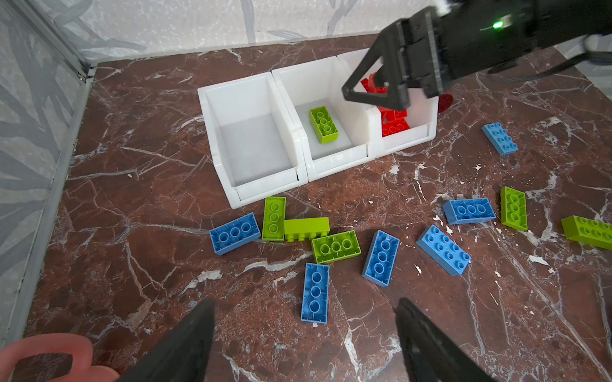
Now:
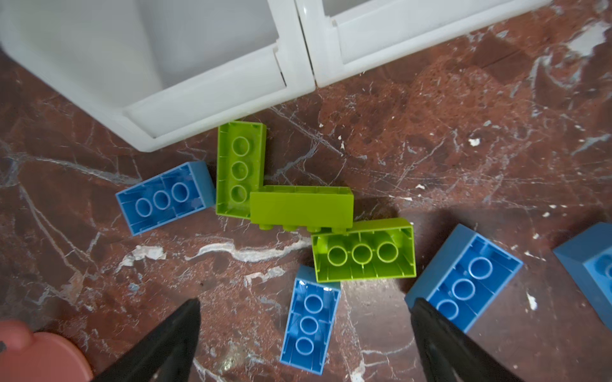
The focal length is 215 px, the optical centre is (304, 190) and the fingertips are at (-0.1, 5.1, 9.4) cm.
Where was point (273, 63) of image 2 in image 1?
[294, 172]
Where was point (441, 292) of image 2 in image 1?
[374, 259]
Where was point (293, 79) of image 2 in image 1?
[301, 177]
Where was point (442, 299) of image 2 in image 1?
[375, 262]
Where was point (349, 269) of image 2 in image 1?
[331, 255]
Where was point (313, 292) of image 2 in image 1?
[315, 270]
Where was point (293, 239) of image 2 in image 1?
[300, 253]
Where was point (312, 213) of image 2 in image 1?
[312, 226]
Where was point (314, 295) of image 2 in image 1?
[316, 272]
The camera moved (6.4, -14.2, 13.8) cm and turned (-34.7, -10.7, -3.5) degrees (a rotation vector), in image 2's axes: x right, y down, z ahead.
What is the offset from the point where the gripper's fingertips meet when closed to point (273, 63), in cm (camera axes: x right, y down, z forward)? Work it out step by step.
Same point in image 1: (294, 172)
Lens distortion: small
Corrected for the turn = (294, 172) rotated by (34.7, 10.7, 3.5) degrees = (345, 12)
Shift in x = 345 - 273 = 72 px
Pixels from centre = 345 - 304 = 41 px
Depth = (focal length × move right - pixels from centre × move ahead) / shift = (215 × 6.4 - 41 × 13.8) / 72 = (1376 - 565.8) / 72 = 810.2 / 72 = 11.3 cm
Right of the camera ≈ -1.7 cm
Down from the camera ≈ -6.3 cm
From the fingertips = (right, down, depth) - fingertips = (-1.7, -6.3, 11.3) - (-0.1, 5.1, 9.4) = (-1.6, -11.4, 1.9) cm
Between the fingers? no
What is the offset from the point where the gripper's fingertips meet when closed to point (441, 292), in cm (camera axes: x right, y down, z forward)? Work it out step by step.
Same point in image 1: (374, 259)
Lens distortion: small
Corrected for the turn = (374, 259) rotated by (34.7, 10.7, 3.5) degrees = (421, 130)
Shift in y = 130 - 292 = -162 px
Pixels from centre = 130 - 190 = -60 px
Depth = (focal length × move down - pixels from centre × move ahead) / shift = (215 × (-14.2) - (-60) × 13.8) / (-162) = (-3053 - (-828)) / (-162) = -2225 / (-162) = 13.7 cm
Right of the camera ≈ 8.8 cm
Down from the camera ≈ 6.1 cm
From the fingertips = (right, down, depth) - fingertips = (8.8, 6.1, 13.7) - (-0.1, 5.1, 9.4) = (8.9, 1.0, 4.3) cm
Between the fingers? no
